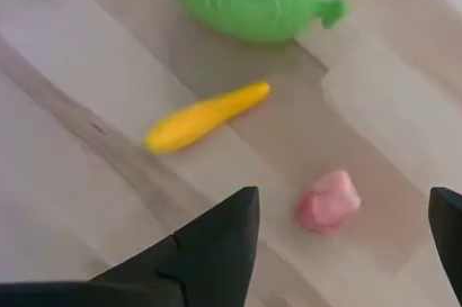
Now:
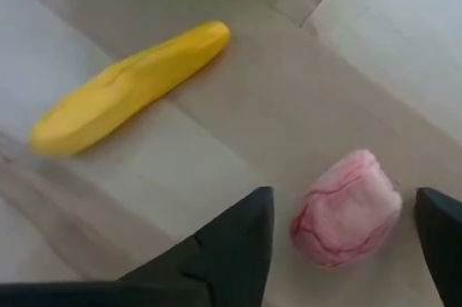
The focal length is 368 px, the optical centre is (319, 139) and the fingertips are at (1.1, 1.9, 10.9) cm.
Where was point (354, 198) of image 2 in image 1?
[333, 198]
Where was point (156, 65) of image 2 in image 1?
[225, 106]
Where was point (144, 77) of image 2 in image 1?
[216, 112]
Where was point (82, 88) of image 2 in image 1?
[179, 115]
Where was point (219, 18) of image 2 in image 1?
[265, 79]
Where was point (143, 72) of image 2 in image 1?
[216, 109]
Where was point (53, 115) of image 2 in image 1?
[162, 130]
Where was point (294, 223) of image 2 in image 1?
[298, 206]
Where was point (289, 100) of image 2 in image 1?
[301, 133]
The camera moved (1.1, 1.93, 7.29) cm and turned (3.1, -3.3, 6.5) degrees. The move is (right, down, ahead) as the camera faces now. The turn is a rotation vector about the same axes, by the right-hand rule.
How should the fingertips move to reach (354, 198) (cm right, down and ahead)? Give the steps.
Match in image 1: (333, 198)
Lens distortion: small, but the point shifts too little to triangulate reliably
Estimated depth ≈ 9.4 cm
Right of the camera = (x - centre x) · depth / focal length = (354 - 319) · 9.4 / 368 = 0.9 cm
Down from the camera = (y - centre y) · depth / focal length = (198 - 139) · 9.4 / 368 = 1.5 cm
Offset = (right, down, depth) - fingertips = (0.9, 1.5, 9.4) - (1.1, 1.9, 10.9) = (-0.2, -0.4, -1.5) cm
Would the fingertips close on that exact spot? yes
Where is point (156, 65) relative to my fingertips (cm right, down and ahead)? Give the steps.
Match in image 1: (225, 106)
Lens distortion: small
With the camera's turn undone = (225, 106) rotated by (-3.1, 3.3, -6.5) degrees = (246, 136)
Parallax in x = 246 - 156 = 90 px
Pixels from centre = 246 - 319 = -73 px
Depth = (focal length · move right - pixels from centre · move ahead) / parallax = (368 · 1.1 - (-73) · 7.29) / 90 = (404.8 - (-532.17)) / 90 = 936.97 / 90 = 10.4 cm
Right of the camera = (x - centre x) · depth / focal length = (156 - 319) · 10.4 / 368 = -4.6 cm
Down from the camera = (y - centre y) · depth / focal length = (65 - 139) · 10.4 / 368 = -2.1 cm
Offset = (right, down, depth) - fingertips = (-4.6, -2.1, 10.4) - (1.1, 1.9, 10.9) = (-5.7, -4.0, -0.5) cm
Would the fingertips close on that exact spot? no
